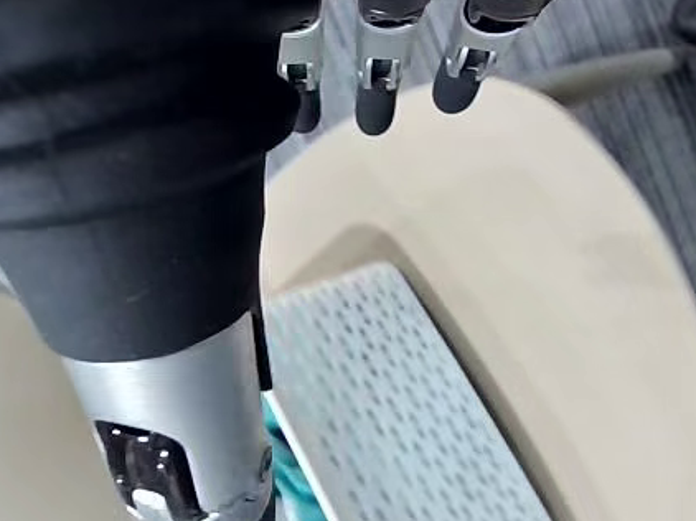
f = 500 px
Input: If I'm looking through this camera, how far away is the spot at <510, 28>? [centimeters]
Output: Depth: 12.3 cm.
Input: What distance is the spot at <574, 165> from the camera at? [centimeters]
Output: That's 25.5 cm.
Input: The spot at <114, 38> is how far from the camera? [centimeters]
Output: Around 4.5 cm.
